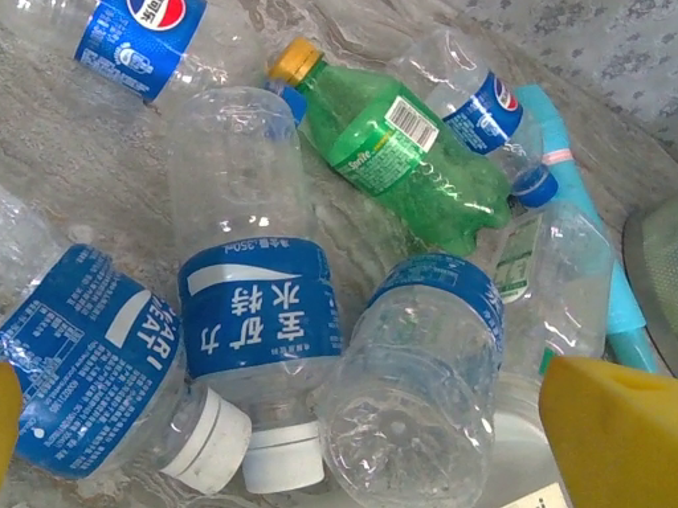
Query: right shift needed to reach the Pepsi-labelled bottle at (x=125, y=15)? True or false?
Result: False.
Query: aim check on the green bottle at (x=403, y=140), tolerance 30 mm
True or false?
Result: False.
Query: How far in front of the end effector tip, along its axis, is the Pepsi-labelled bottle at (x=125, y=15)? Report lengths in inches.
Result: About 6.5 in.
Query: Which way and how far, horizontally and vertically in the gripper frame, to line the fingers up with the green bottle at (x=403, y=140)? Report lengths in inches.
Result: 2.7 in to the right and 0.9 in down.
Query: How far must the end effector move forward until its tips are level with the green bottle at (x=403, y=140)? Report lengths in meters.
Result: About 0.196 m.
